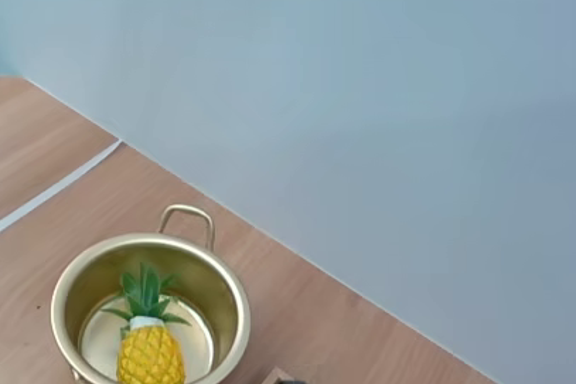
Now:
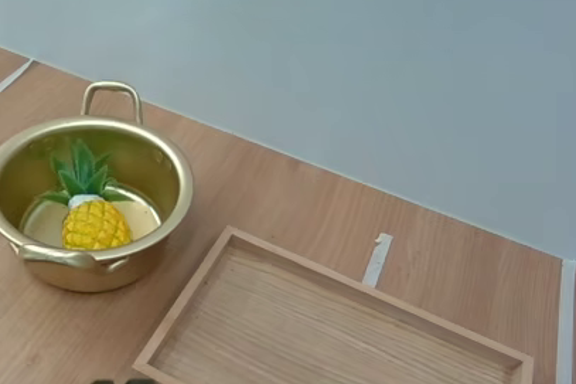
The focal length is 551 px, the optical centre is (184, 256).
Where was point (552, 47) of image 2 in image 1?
out of view
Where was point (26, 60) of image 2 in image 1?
[115, 140]
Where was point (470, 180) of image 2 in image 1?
[529, 361]
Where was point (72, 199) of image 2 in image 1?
[134, 319]
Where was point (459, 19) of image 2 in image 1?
[545, 224]
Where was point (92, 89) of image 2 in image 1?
[171, 210]
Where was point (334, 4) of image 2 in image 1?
[421, 177]
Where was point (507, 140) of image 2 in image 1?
[574, 339]
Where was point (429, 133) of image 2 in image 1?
[495, 310]
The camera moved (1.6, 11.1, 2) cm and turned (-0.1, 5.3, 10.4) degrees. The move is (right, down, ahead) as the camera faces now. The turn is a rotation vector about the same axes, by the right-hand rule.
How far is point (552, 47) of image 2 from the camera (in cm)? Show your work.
In image 1: out of view, so can't triangulate
Estimated depth: about 40.3 cm
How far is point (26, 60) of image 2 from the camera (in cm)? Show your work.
In image 1: (115, 140)
Lens distortion: small
Without the rotation = (115, 140) rotated by (0.1, -5.3, -10.4) degrees = (42, 156)
Disparity in y = 156 - 60 = 96 px
Pixels from centre = 156 - 256 = -100 px
Depth = (focal length * move down - pixels from centre * move ahead) / disparity = (551 * 11.1 - (-100) * 2) / 96 = (6116.1 - (-200)) / 96 = 6316.1 / 96 = 65.8 cm
